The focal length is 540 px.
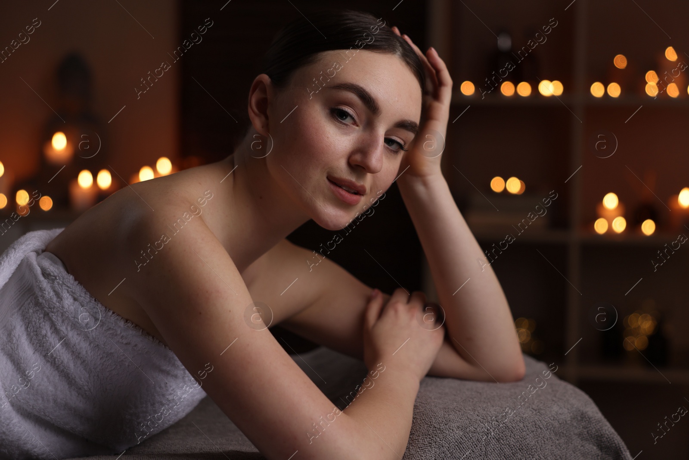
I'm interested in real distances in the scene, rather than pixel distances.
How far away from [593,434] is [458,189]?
1858 millimetres

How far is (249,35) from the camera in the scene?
8.76 feet

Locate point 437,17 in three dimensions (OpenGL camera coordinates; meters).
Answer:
(0.40, 0.92, -2.34)

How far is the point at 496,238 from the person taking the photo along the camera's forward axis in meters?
2.38

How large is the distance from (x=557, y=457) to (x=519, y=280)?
77.4 inches

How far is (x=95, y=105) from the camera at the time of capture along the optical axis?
2727 millimetres

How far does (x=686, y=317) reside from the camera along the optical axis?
258cm

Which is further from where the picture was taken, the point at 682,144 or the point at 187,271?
the point at 682,144

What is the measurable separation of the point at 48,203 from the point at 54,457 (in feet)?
6.81

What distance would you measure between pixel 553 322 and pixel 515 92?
1127mm

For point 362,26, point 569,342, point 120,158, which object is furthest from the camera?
point 120,158

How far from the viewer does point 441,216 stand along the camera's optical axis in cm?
102

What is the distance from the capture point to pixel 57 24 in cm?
269

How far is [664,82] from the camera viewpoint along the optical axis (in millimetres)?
2391

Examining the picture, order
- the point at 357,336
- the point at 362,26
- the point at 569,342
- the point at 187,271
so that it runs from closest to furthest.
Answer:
the point at 187,271 → the point at 362,26 → the point at 357,336 → the point at 569,342

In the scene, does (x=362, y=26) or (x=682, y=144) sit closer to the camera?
(x=362, y=26)

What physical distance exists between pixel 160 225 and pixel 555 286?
2.35 metres

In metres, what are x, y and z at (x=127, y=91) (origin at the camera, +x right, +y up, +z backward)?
(-1.11, 0.71, -2.76)

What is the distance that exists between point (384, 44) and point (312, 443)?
60 centimetres

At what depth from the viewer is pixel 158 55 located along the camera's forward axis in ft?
8.96

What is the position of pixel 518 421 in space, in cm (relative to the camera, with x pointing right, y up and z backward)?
(26, -29, -81)

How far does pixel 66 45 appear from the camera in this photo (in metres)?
2.69

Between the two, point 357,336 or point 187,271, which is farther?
point 357,336
